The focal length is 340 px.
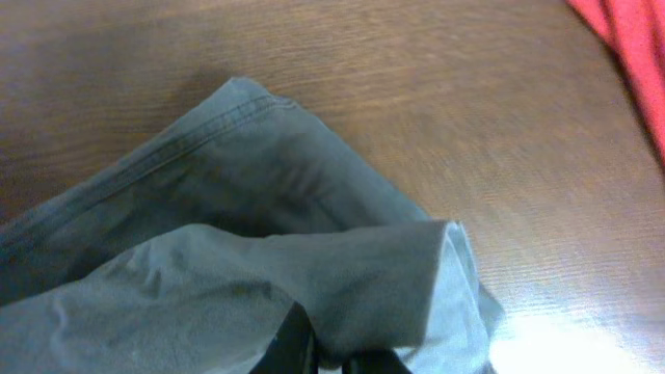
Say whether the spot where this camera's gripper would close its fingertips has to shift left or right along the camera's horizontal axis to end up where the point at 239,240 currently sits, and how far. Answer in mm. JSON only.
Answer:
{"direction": "left", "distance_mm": 56}

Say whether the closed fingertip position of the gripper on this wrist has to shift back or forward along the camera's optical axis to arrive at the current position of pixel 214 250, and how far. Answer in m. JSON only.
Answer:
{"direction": "forward", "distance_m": 0.110}

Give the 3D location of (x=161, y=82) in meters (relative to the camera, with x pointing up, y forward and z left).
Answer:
(0.076, 0.247, 0.124)

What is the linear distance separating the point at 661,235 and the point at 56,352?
388mm

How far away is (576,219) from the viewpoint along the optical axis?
21.8 cm

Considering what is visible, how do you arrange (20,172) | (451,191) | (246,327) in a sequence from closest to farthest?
(246,327)
(451,191)
(20,172)

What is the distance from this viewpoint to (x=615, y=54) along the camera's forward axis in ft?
0.747

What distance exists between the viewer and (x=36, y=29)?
0.847 ft

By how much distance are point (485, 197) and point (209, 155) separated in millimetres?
186

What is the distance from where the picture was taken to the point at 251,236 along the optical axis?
0.730ft

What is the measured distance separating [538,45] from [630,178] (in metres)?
0.107

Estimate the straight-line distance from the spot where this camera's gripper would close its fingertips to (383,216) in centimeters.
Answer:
12.3

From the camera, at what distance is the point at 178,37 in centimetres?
25.0

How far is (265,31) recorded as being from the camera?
9.70 inches

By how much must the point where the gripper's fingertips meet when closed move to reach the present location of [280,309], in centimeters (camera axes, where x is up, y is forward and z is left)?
(-3.8, 10.6, 2.9)

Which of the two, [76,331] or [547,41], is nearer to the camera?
[76,331]

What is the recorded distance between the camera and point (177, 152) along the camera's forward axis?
225mm

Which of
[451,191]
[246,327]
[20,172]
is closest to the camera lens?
[246,327]

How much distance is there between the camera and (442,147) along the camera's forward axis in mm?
229

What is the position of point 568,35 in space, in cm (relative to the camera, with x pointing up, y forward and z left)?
(10.4, 23.2, -16.6)

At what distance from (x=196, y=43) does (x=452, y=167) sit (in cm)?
20.5

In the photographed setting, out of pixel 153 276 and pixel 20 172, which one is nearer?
pixel 153 276

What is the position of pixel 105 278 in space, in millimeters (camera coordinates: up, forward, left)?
(-58, 211, 141)

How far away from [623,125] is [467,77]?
4.22 inches

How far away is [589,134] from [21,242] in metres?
0.387

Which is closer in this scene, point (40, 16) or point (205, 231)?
point (205, 231)

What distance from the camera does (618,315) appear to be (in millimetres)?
210
